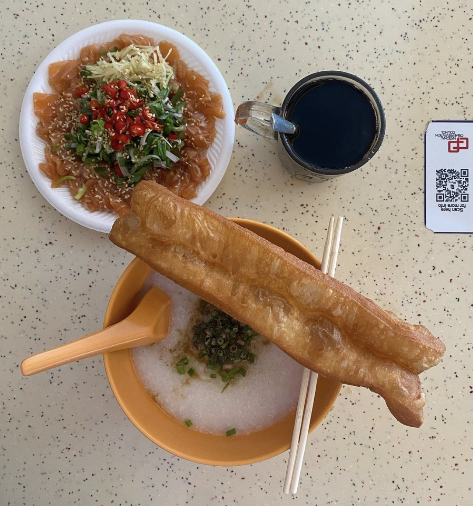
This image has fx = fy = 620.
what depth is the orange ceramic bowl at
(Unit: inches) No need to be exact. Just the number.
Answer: 20
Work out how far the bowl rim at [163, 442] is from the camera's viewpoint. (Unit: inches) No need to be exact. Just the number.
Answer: 19
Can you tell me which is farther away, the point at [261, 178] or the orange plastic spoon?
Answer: point at [261, 178]
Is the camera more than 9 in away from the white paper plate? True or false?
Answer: true
